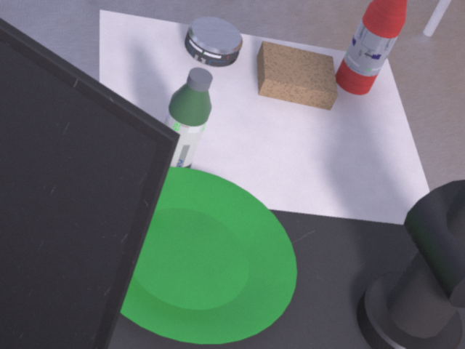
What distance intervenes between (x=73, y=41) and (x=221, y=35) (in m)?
0.977

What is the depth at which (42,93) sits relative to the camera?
1.878ft

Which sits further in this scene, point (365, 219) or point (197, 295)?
point (365, 219)

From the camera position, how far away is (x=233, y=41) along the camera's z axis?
1.391 meters

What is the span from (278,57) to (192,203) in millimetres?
329

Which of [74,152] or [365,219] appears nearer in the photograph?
[74,152]

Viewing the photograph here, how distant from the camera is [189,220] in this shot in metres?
1.163

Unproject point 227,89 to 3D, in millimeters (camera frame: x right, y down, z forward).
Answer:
(-7, -126, 1367)

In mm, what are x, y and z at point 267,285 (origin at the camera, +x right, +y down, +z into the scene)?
(42, 134, 1118)

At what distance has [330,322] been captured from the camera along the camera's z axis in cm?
112.2

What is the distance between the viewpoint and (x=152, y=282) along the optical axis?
1082 millimetres

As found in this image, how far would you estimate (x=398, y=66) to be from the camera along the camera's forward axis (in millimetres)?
2605

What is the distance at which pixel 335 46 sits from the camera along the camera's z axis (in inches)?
101.70

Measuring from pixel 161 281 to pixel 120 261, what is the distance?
468 millimetres

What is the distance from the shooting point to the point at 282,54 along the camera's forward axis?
4.618 ft

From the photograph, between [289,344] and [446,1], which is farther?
[446,1]

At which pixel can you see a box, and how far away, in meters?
(296, 75), 1.381 meters

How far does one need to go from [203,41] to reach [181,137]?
10.03 inches

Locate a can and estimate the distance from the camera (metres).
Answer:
(213,41), 1.376 metres
